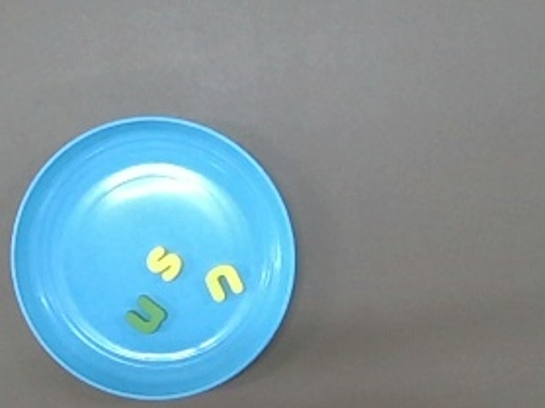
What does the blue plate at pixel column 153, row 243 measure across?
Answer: 19.8 cm
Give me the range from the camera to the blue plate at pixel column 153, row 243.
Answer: 54.4 cm
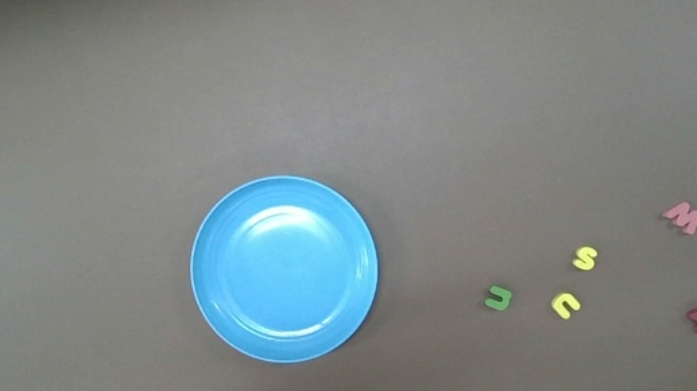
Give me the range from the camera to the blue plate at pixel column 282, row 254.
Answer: 56.8 cm
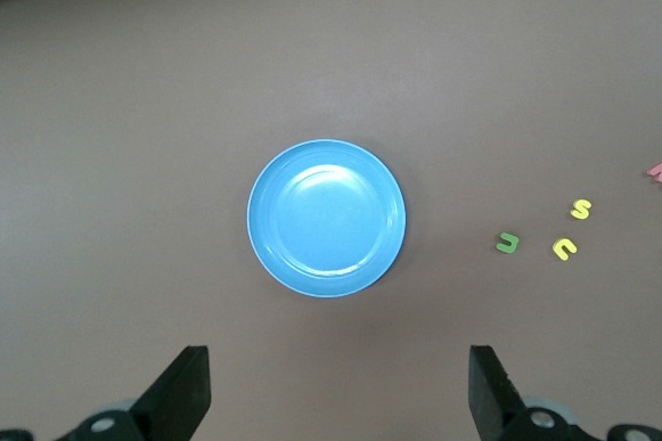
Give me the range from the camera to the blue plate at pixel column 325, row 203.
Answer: 56.7 cm
